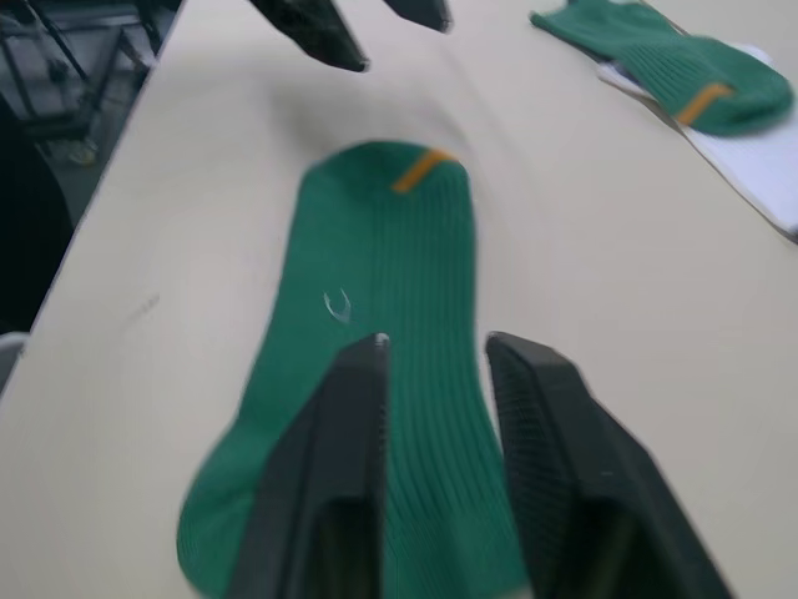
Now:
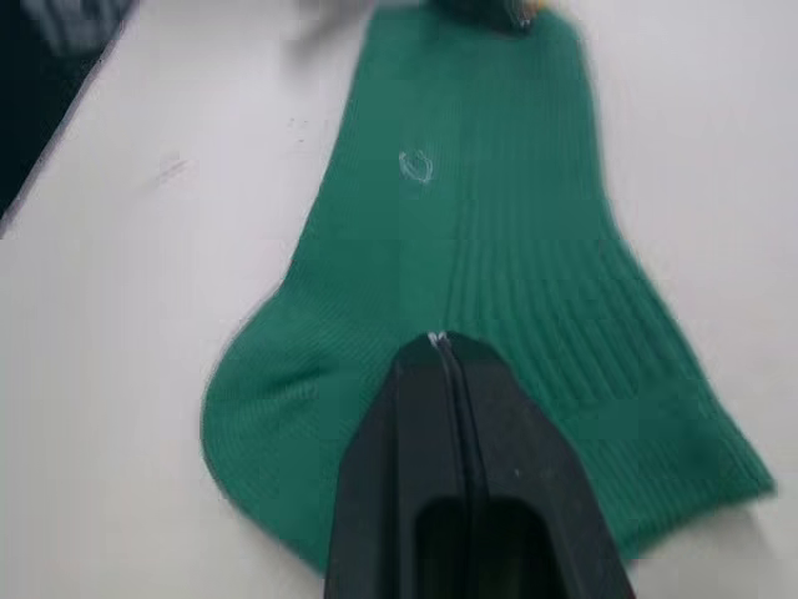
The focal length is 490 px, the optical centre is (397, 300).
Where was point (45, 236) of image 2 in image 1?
[48, 369]
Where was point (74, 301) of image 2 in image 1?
[74, 425]
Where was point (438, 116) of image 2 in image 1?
[356, 261]
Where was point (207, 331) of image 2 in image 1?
[179, 448]
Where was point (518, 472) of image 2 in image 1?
on the gripper
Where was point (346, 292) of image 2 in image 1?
[281, 414]
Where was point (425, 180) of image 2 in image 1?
[344, 319]
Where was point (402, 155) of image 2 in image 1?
[326, 295]
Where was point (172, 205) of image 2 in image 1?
[150, 339]
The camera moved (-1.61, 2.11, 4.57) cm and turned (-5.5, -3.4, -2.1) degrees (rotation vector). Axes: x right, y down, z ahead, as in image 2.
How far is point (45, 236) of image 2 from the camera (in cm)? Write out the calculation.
Match in image 1: (48, 369)
Lens distortion: small
With the camera's turn undone = (48, 369) rotated by (5.5, 3.4, 2.1) degrees = (91, 308)
Shift in y = 308 − 236 = 72 px
Pixels from centre = 308 − 300 = 8 px
Depth = (focal length × move down − pixels from centre × move ahead) ÷ shift = (490 × 2.11 − 8 × 4.57) ÷ 72 = (1033.9 − 36.56) ÷ 72 = 997.34 ÷ 72 = 13.9 cm
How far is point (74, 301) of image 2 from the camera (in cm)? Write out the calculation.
Match in image 1: (74, 425)
Lens distortion: small
With the camera's turn undone = (74, 425) rotated by (5.5, 3.4, 2.1) degrees = (116, 362)
Shift in y = 362 − 301 = 61 px
Pixels from centre = 362 − 300 = 62 px
Depth = (focal length × move down − pixels from centre × move ahead) ÷ shift = (490 × 2.11 − 62 × 4.57) ÷ 61 = (1033.9 − 283.34) ÷ 61 = 750.56 ÷ 61 = 12.3 cm
